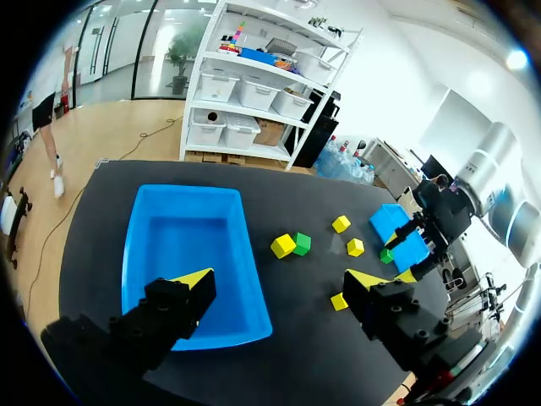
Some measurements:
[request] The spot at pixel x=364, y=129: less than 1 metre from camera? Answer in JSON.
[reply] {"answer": false}
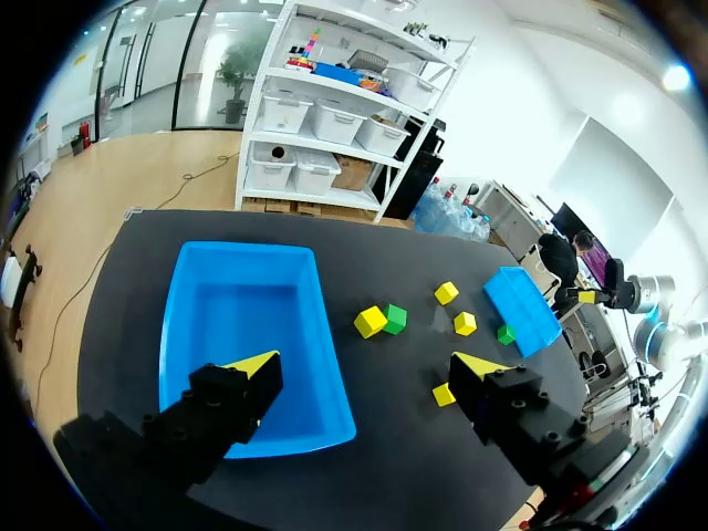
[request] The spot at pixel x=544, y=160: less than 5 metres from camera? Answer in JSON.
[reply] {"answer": true}
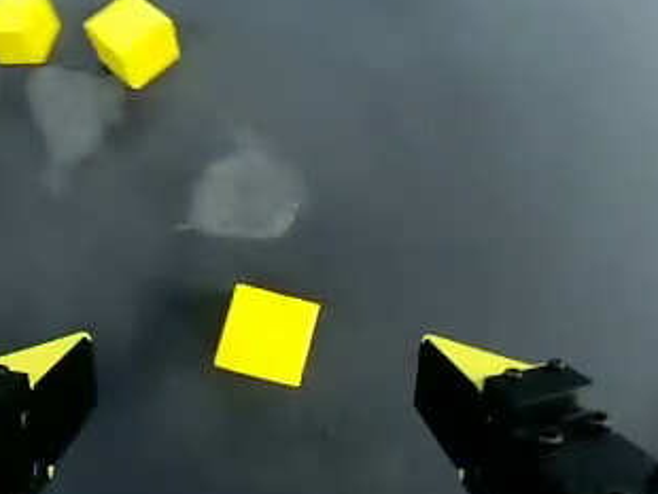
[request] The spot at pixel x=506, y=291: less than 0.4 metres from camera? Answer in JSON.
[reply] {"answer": true}
